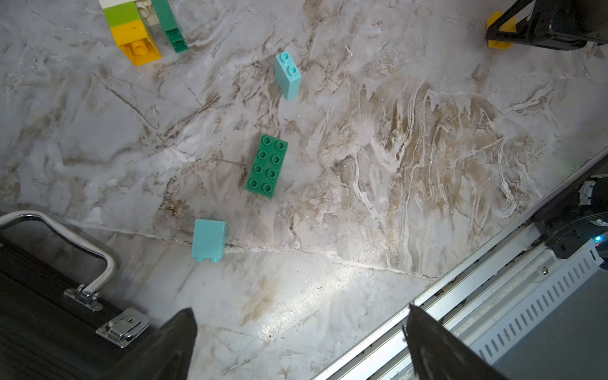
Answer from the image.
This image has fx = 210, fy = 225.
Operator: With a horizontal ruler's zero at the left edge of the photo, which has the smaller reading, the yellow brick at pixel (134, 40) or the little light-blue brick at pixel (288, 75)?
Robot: the yellow brick
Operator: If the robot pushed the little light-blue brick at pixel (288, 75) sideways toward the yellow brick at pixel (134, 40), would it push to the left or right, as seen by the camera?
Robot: left
